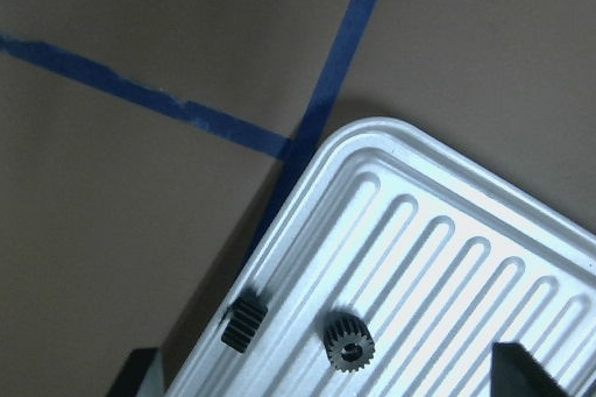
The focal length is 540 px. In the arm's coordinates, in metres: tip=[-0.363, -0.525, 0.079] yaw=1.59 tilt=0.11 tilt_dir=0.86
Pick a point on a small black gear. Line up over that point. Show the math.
Small black gear: at (348, 342)
Going straight down, the gripper lands at: (294, 259)
Gap right in the image: about 0.022 m
Gap up in the image: about -0.035 m
Image right, in the arm's axes = (cos(yaw), sin(yaw)) = (cos(1.59), sin(1.59)) = (-0.019, 1.000)
Image up, in the arm's axes = (-sin(yaw), cos(yaw)) = (-1.000, -0.019)
Move = gap right * image right + gap up * image up = 0.022 * (-0.019, 1.000) + (-0.035) * (-1.000, -0.019) = (0.035, 0.023) m
Target = tip + move = (-0.363, -0.525) + (0.035, 0.023) = (-0.328, -0.502) m
Distance to move = sqrt(0.035^2 + 0.023^2) = 0.042 m
Already lined up (within 0.02 m)? 0.042 >= 0.02, so no
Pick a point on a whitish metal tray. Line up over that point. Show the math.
Whitish metal tray: at (398, 233)
Going straight down, the gripper lands at: (294, 259)
Gap right in the image: about 0.046 m
Gap up in the image: about 0.010 m
Image right, in the arm's axes = (cos(yaw), sin(yaw)) = (cos(1.59), sin(1.59)) = (-0.019, 1.000)
Image up, in the arm's axes = (-sin(yaw), cos(yaw)) = (-1.000, -0.019)
Move = gap right * image right + gap up * image up = 0.046 * (-0.019, 1.000) + 0.010 * (-1.000, -0.019) = (-0.011, 0.046) m
Target = tip + move = (-0.363, -0.525) + (-0.011, 0.046) = (-0.374, -0.479) m
Distance to move = sqrt((-0.011)^2 + 0.046^2) = 0.047 m
Already lined up (within 0.02 m)? 0.047 >= 0.02, so no
